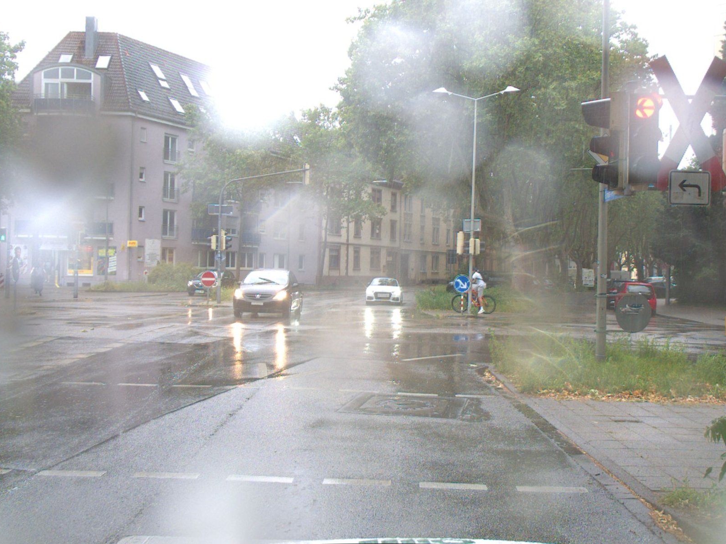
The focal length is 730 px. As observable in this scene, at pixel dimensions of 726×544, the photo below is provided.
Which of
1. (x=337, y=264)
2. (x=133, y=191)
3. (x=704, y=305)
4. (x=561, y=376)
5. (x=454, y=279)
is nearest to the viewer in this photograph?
(x=561, y=376)

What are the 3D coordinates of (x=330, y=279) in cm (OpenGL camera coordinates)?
(-330, -73, -7444)

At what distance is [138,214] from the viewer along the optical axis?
53748 mm

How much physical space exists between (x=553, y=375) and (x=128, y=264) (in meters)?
47.3

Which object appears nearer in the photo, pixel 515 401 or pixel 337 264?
pixel 515 401

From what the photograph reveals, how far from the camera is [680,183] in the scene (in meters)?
6.94

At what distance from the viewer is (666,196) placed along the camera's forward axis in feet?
23.1

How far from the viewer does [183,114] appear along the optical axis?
57503mm

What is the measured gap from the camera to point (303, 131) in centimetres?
6579

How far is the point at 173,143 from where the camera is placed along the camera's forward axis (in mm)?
57594

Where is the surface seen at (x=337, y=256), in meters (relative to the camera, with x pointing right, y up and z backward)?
(-2.66, 1.49, -76.26)

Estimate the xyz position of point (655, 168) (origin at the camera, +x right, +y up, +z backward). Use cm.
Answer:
(272, 92, -675)

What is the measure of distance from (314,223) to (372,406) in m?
64.7

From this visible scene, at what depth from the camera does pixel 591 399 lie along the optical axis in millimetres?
8903

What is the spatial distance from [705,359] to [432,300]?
22521 millimetres

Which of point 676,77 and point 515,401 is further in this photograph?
point 515,401

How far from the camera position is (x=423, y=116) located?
3345 cm

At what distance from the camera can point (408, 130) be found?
110 feet

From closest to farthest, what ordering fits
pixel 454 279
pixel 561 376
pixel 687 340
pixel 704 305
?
1. pixel 561 376
2. pixel 687 340
3. pixel 454 279
4. pixel 704 305

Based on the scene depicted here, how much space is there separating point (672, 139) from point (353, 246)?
7158 cm

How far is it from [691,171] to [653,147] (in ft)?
1.45

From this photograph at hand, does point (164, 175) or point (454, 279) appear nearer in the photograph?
point (454, 279)

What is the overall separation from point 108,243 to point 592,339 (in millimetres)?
38700
